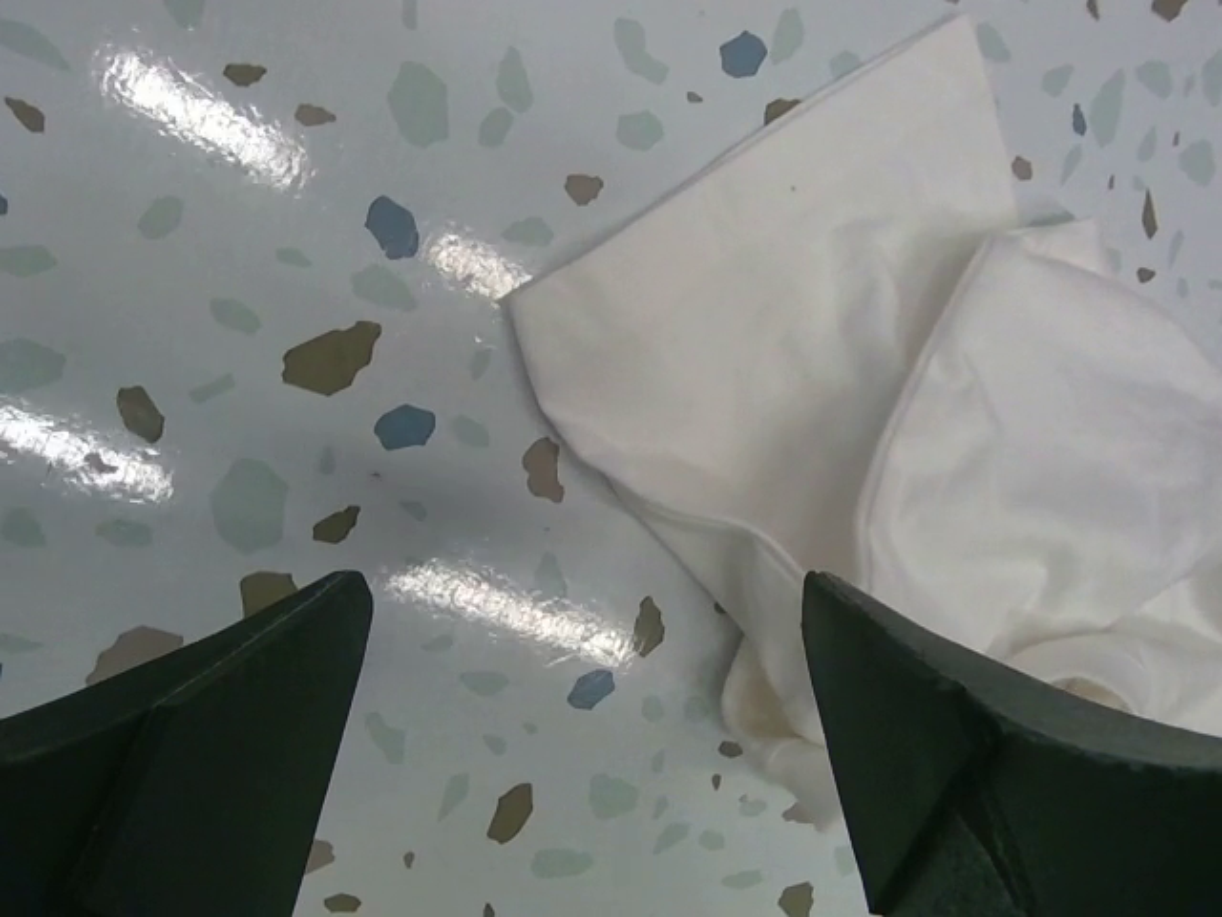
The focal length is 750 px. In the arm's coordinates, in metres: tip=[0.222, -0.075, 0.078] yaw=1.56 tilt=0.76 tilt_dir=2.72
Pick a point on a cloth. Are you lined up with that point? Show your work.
Cloth: pixel (821, 363)
Where the gripper would land if lowered vertically: (504, 513)
Error right in the picture ≈ 0.106 m
Error up in the picture ≈ 0.041 m
Picture right, in the arm's axes = (cos(yaw), sin(yaw)) = (cos(1.56), sin(1.56)) = (0.011, 1.000)
Picture up, in the arm's axes = (-sin(yaw), cos(yaw)) = (-1.000, 0.011)
Move = error right * picture right + error up * picture up = 0.106 * (0.011, 1.000) + 0.041 * (-1.000, 0.011) = (-0.040, 0.106) m
Target = tip + move = (0.222, -0.075) + (-0.040, 0.106) = (0.182, 0.031) m
Length of the move = sqrt((-0.040)^2 + 0.106^2) = 0.113 m
Lined up (within 0.02 m)? 0.113 >= 0.02, so no
